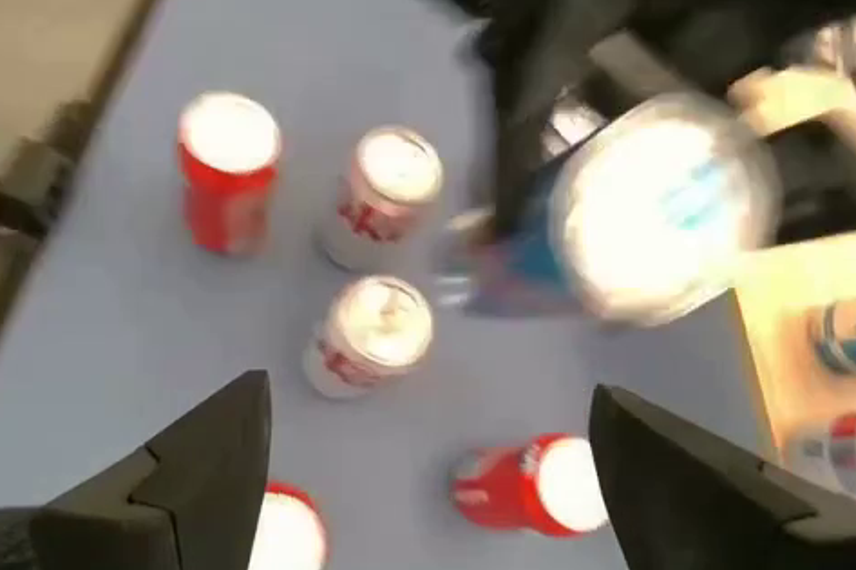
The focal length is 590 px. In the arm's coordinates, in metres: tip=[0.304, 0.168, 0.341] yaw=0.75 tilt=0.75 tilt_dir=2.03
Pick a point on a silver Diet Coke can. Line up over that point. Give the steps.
Silver Diet Coke can: at (373, 333)
Spot straight below the gripper: (280, 496)
Offset right in the picture ≈ 0.037 m
Offset up in the picture ≈ 0.087 m
Picture right, in the arm's axes = (cos(yaw), sin(yaw)) = (cos(0.75), sin(0.75)) = (0.732, 0.682)
Picture up, in the arm's axes = (-sin(yaw), cos(yaw)) = (-0.682, 0.732)
Move = offset right × picture right + offset up × picture up = 0.037 × (0.732, 0.682) + 0.087 × (-0.682, 0.732) = (-0.032, 0.089) m
Goal = tip + move = (0.304, 0.168) + (-0.032, 0.089) = (0.272, 0.257) m
Length of the move = √((-0.032)² + 0.089²) = 0.095 m
Lined up before moving (within 0.02 m)? 0.095 ≥ 0.02, so no
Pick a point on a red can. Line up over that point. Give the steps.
Red can: at (228, 131)
Spot straight below the gripper: (280, 496)
Offset right in the picture ≈ -0.056 m
Offset up in the picture ≈ 0.204 m
Picture right, in the arm's axes = (cos(yaw), sin(yaw)) = (cos(0.75), sin(0.75)) = (0.732, 0.682)
Picture up, in the arm's axes = (-sin(yaw), cos(yaw)) = (-0.682, 0.732)
Move = offset right × picture right + offset up × picture up = -0.056 × (0.732, 0.682) + 0.204 × (-0.682, 0.732) = (-0.180, 0.111) m
Goal = tip + move = (0.304, 0.168) + (-0.180, 0.111) = (0.124, 0.279) m
Length of the move = √((-0.180)² + 0.111²) = 0.211 m
Lined up before moving (within 0.02 m)? 0.211 ≥ 0.02, so no
